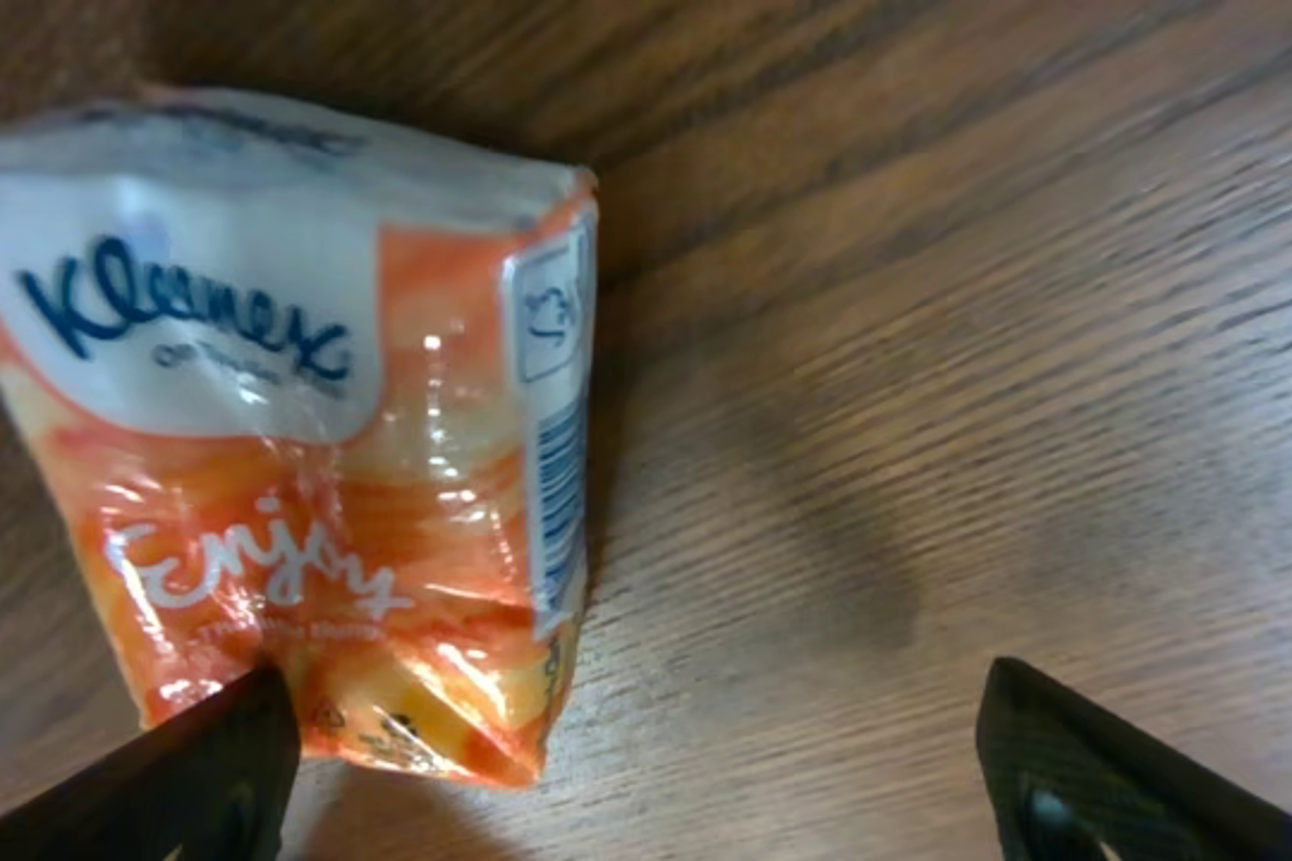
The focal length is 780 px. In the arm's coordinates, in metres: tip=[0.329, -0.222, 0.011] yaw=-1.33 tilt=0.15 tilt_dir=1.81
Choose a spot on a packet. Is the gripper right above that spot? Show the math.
Packet: pixel (271, 283)
Going straight down, the gripper lands at: (656, 614)
Offset right in the image ≈ -0.029 m
Offset up in the image ≈ 0.054 m
Image right, in the arm's axes = (cos(yaw), sin(yaw)) = (cos(-1.33), sin(-1.33)) = (0.238, -0.971)
Image up, in the arm's axes = (-sin(yaw), cos(yaw)) = (0.971, 0.238)
Move = offset right * image right + offset up * image up = -0.029 * (0.238, -0.971) + 0.054 * (0.971, 0.238) = (0.046, 0.041) m
Goal = tip + move = (0.329, -0.222) + (0.046, 0.041) = (0.375, -0.181) m
Distance to move = sqrt(0.046^2 + 0.041^2) = 0.062 m
Lined up (within 0.02 m)? 0.062 >= 0.02, so no
